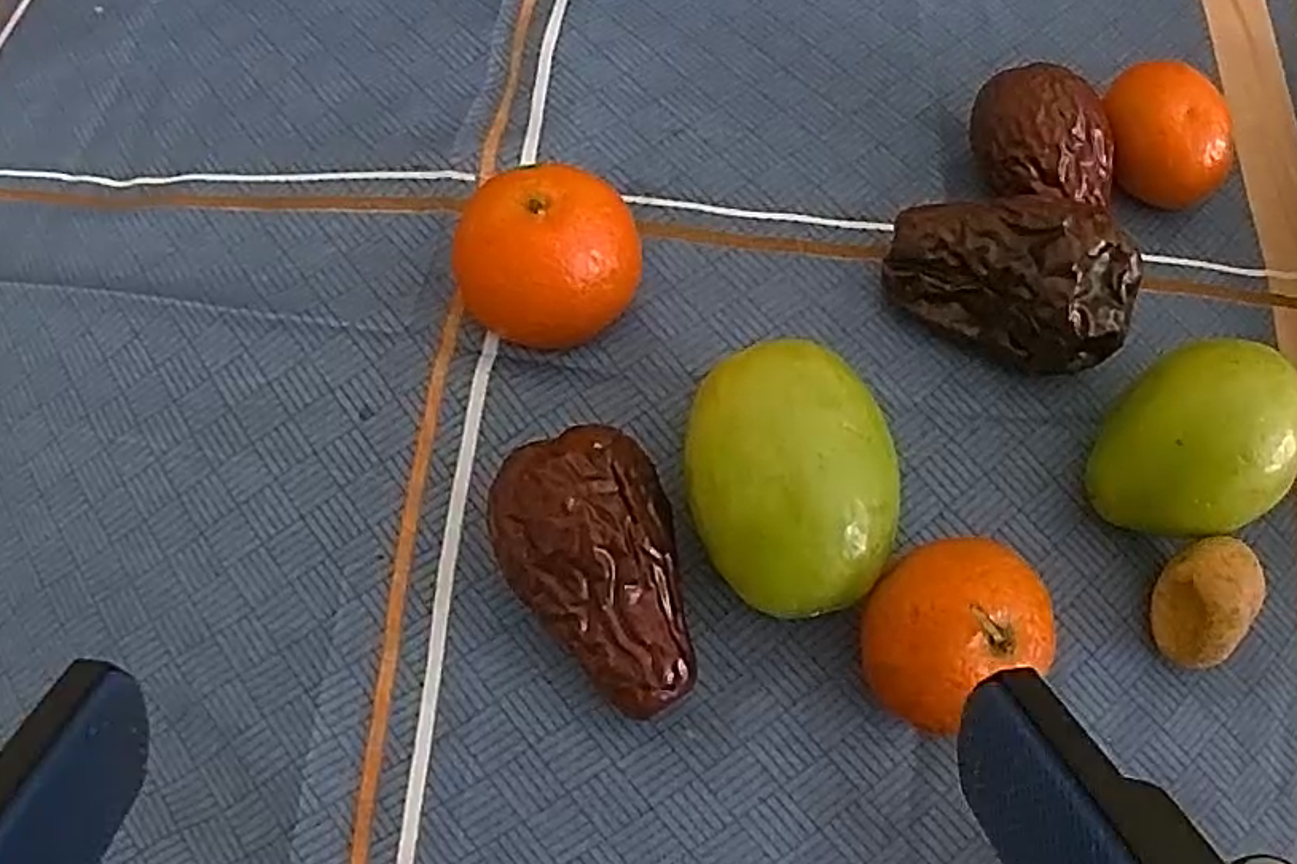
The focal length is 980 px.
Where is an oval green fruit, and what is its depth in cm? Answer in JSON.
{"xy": [787, 442], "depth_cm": 16.3}
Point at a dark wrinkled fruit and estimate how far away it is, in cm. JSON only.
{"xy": [585, 542], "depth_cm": 16.7}
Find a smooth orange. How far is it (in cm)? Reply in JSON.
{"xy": [548, 247], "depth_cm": 19.0}
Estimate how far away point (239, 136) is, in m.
0.250
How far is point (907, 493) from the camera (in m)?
0.188
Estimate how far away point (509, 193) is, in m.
0.196
